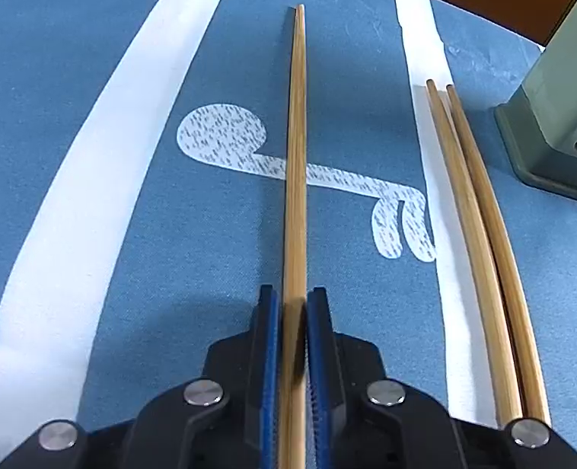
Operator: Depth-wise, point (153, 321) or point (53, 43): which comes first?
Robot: Between point (153, 321) and point (53, 43), the lens is nearest to point (153, 321).
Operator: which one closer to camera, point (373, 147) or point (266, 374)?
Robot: The nearer to the camera, of point (373, 147) and point (266, 374), is point (266, 374).
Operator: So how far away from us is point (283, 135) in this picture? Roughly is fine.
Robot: The image puts point (283, 135) at a depth of 18 centimetres.
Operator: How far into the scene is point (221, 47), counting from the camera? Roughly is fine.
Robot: Point (221, 47) has a depth from the camera of 20 centimetres.
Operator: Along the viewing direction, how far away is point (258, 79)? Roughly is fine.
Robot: In camera coordinates, point (258, 79) has a depth of 19 centimetres.
